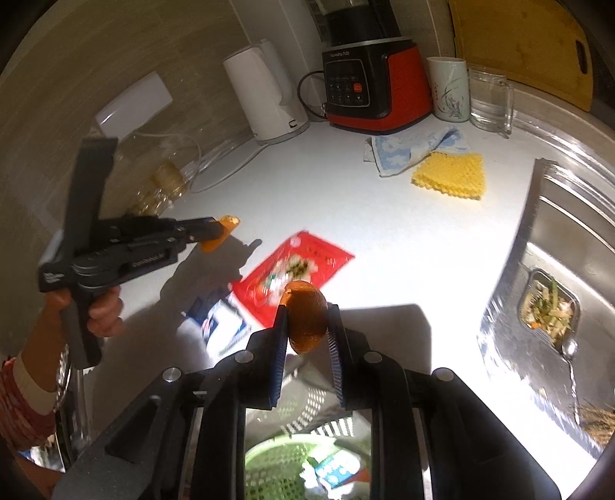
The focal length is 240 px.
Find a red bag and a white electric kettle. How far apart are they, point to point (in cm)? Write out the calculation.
Red bag: at (304, 257), depth ≈ 26.2 cm
White electric kettle: at (261, 82), depth ≈ 41.5 cm
Difference in the image plane ≈ 39.2 cm
Depth difference = 41.5 - 26.2 = 15.3 cm
Distance = √(difference in the image plane² + depth difference²) = √(39.2² + 15.3²) = 42.1 cm
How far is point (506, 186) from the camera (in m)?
0.23
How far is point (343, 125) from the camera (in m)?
0.49
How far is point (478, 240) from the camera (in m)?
0.21
